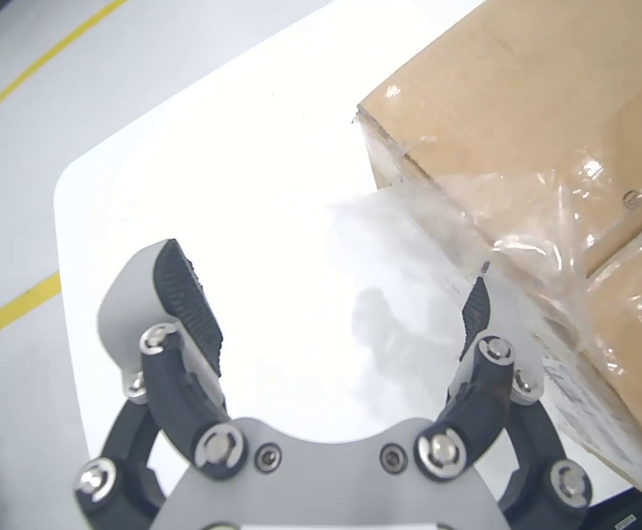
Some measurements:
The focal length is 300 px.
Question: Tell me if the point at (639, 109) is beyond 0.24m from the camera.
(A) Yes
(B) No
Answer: B

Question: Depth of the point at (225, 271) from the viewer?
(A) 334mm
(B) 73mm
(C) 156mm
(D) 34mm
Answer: A

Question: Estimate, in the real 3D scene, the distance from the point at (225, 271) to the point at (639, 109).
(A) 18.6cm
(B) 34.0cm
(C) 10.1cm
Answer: B

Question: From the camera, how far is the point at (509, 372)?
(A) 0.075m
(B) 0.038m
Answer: A

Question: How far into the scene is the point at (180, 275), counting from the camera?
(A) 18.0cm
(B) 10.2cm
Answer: B

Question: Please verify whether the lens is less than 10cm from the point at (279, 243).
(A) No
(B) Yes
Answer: A

